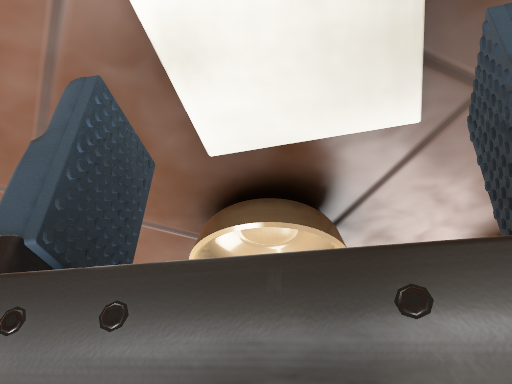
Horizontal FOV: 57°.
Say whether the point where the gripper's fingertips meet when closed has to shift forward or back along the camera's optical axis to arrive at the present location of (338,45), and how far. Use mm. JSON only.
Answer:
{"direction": "forward", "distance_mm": 30}

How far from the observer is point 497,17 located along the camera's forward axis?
0.100 m

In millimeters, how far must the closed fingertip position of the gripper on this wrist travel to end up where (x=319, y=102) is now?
53

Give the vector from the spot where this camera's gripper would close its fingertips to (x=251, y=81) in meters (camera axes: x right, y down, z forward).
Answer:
(-0.011, -0.015, 0.043)

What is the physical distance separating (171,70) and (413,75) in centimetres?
8.7

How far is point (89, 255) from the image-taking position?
0.360 ft

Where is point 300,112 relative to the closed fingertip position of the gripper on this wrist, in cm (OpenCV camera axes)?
(0.8, -0.6, 5.5)

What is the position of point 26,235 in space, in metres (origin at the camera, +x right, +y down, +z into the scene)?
(-0.047, 0.009, 0.095)

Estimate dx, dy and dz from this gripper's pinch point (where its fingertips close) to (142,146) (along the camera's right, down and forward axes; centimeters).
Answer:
(-4.4, 1.1, 1.5)

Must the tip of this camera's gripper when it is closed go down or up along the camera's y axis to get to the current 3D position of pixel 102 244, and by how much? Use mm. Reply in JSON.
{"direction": "down", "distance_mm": 38}

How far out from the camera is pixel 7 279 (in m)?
0.079

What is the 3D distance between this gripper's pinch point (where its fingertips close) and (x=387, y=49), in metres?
0.053

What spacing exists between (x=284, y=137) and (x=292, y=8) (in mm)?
59

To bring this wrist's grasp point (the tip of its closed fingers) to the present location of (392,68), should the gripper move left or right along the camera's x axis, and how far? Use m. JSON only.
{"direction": "right", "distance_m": 0.039}

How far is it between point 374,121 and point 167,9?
0.294ft

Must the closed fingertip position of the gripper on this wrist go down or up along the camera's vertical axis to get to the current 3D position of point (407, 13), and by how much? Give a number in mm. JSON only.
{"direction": "up", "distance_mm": 31}

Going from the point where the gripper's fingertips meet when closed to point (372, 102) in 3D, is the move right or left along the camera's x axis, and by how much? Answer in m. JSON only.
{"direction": "right", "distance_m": 0.035}

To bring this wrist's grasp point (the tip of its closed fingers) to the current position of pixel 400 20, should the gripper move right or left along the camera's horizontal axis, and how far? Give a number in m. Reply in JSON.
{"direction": "right", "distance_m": 0.037}

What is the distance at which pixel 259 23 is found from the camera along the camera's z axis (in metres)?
0.152

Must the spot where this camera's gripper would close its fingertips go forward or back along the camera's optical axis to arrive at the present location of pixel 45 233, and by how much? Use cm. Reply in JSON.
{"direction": "back", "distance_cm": 3.3}
